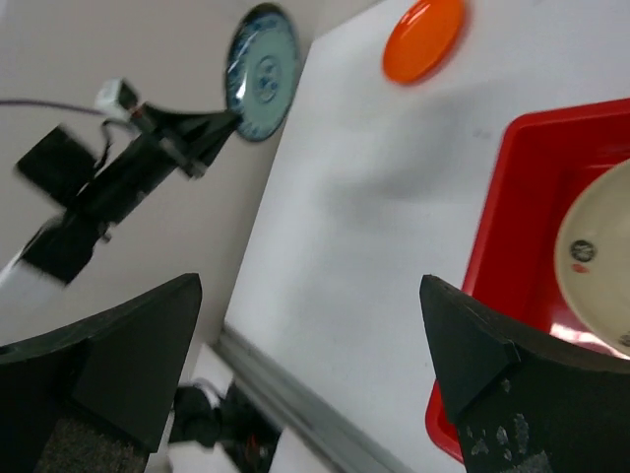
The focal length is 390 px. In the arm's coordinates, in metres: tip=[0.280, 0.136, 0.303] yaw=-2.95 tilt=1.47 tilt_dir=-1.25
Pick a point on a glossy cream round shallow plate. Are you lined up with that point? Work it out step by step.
Glossy cream round shallow plate: pixel (592, 258)
Going straight down, the gripper lands at: (597, 374)
Offset right in the picture ≈ 0.035 m
Offset up in the picture ≈ 0.076 m
Picture right, in the arm's axes = (cos(yaw), sin(yaw)) = (cos(-2.95), sin(-2.95)) = (-0.982, -0.190)
Picture up, in the arm's axes = (-sin(yaw), cos(yaw)) = (0.190, -0.982)
Move = offset right · picture right + offset up · picture up = 0.035 · (-0.982, -0.190) + 0.076 · (0.190, -0.982) = (-0.020, -0.081) m
Goal = tip + move = (0.280, 0.136) + (-0.020, -0.081) = (0.260, 0.055) m
Distance to move = √((-0.020)² + (-0.081)²) = 0.083 m
Lined up (within 0.02 m)? 0.083 ≥ 0.02, so no
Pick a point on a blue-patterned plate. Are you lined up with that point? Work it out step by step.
Blue-patterned plate: pixel (263, 56)
Going straight down, the gripper lands at: (597, 374)
Offset right in the picture ≈ -0.144 m
Offset up in the picture ≈ 0.334 m
Picture right, in the arm's axes = (cos(yaw), sin(yaw)) = (cos(-2.95), sin(-2.95)) = (-0.982, -0.190)
Picture up, in the arm's axes = (-sin(yaw), cos(yaw)) = (0.190, -0.982)
Move = offset right · picture right + offset up · picture up = -0.144 · (-0.982, -0.190) + 0.334 · (0.190, -0.982) = (0.205, -0.301) m
Goal = tip + move = (0.280, 0.136) + (0.205, -0.301) = (0.485, -0.165) m
Distance to move = √(0.205² + (-0.301)²) = 0.364 m
Lined up (within 0.02 m)? 0.364 ≥ 0.02, so no
